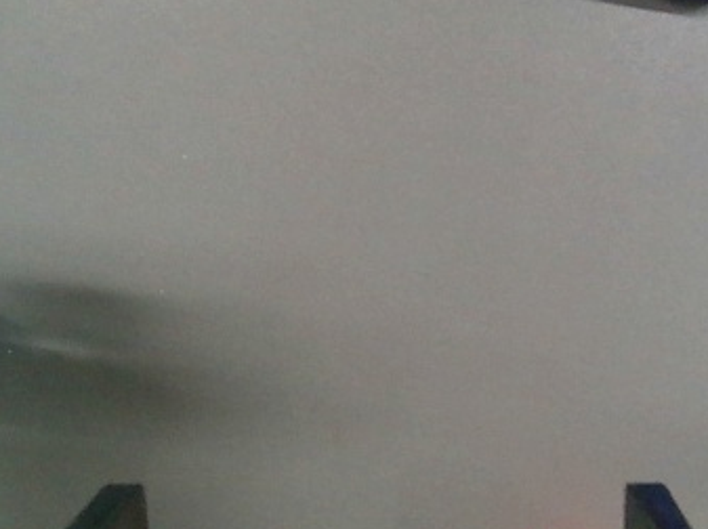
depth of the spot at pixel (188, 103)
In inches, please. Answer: 19.0 in.
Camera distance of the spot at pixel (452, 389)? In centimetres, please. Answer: 50.9 cm.
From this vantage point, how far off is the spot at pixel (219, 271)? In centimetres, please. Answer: 50.4 cm.
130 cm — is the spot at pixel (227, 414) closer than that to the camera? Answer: Yes.
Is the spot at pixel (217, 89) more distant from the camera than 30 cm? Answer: Yes.
